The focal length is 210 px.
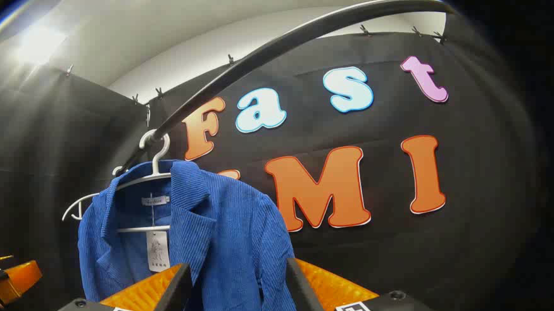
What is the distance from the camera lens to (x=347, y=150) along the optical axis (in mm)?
803

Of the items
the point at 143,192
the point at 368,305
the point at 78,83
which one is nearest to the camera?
the point at 368,305

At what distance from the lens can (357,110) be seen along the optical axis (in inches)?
32.53

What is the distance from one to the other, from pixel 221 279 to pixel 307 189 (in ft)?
2.105

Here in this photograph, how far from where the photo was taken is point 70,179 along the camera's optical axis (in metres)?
0.642

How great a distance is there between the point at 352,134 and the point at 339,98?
0.660 feet

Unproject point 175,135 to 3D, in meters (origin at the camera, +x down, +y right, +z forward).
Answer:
(-0.159, -0.637, 1.175)

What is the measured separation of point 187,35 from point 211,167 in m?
2.014

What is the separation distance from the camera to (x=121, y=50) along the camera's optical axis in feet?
5.206

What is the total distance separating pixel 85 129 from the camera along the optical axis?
29.41 inches

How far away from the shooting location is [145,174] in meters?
0.303

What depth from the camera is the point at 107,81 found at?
75.95 inches

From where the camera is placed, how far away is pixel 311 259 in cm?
73.1

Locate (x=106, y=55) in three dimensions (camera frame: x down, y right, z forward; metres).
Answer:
(-1.514, -1.911, 1.513)

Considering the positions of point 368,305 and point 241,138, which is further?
point 241,138

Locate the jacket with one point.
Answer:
[219, 248]

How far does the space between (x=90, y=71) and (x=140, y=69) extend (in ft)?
2.384

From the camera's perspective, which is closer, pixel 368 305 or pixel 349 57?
pixel 368 305
